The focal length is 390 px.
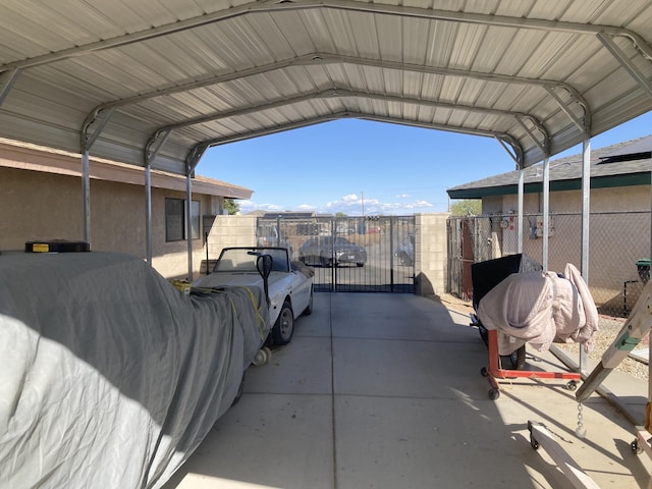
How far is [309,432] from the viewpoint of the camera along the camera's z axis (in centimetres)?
355

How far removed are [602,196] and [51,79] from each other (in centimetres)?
1101

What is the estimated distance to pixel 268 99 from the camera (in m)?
7.02

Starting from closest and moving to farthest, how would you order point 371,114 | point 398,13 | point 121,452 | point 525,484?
point 121,452 < point 525,484 < point 398,13 < point 371,114

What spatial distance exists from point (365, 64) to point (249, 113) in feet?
9.38

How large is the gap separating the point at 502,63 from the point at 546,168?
7.02 feet

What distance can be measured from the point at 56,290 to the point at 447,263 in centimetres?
990

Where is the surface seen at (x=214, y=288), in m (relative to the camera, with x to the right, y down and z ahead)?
(-1.19, 0.47, 4.14)

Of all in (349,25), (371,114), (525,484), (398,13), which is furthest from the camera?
(371,114)

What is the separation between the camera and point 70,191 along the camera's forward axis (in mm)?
8180

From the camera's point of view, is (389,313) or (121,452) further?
(389,313)

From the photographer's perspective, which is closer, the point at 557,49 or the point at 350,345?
the point at 557,49

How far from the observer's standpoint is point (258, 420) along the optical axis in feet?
12.3

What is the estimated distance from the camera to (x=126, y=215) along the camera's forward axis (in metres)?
9.86

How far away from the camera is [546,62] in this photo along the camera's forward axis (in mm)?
4508

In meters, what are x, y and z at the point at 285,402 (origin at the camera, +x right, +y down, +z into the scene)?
(-0.43, 1.68, 4.12)

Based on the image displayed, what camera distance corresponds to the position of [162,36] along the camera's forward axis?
426 centimetres

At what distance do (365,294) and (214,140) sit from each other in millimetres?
5617

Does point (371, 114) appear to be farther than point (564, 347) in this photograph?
Yes

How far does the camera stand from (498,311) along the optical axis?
4.26 metres

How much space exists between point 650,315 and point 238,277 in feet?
16.1

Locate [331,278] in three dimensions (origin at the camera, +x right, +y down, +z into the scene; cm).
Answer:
(17, 102, 1163)

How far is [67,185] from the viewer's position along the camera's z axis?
8.10 meters
